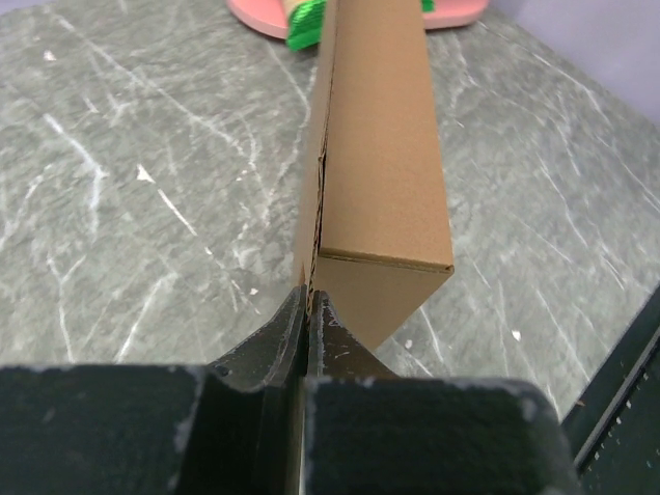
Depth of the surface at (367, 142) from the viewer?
20.0 cm.

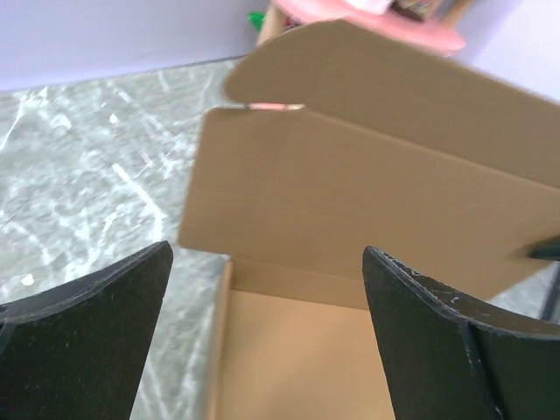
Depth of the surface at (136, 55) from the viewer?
56.2 cm.

